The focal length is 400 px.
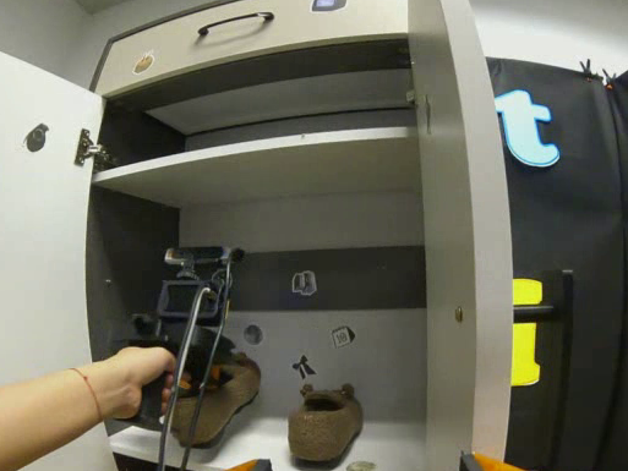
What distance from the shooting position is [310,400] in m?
0.537

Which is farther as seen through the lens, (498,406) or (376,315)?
(376,315)

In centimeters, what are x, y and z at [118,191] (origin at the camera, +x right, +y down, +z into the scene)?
(-33.0, -9.4, 60.1)

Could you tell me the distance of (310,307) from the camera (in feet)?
2.318

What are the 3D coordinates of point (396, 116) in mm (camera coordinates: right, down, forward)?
(146, -257, 694)

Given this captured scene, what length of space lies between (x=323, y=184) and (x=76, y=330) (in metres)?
0.466

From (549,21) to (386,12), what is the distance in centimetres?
121.1

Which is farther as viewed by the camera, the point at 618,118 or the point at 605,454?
the point at 618,118

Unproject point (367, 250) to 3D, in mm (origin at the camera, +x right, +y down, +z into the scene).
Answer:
(97, 29, 699)

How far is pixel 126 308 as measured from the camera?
0.599m

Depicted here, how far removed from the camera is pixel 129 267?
0.620 meters

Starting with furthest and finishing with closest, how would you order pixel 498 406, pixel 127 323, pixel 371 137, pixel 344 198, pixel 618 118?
pixel 618 118 → pixel 344 198 → pixel 127 323 → pixel 371 137 → pixel 498 406

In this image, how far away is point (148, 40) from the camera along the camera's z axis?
0.529 metres

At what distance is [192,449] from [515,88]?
52.06 inches

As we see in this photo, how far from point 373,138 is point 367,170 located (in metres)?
0.136

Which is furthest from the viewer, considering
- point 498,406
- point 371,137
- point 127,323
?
point 127,323

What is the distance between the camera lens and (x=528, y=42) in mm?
1100

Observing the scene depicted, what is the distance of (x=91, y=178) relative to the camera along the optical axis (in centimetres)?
52.7

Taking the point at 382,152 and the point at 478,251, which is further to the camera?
the point at 382,152

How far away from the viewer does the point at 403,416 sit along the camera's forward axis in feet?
1.913

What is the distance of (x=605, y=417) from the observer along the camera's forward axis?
779mm

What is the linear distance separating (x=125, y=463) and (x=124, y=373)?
0.331 metres
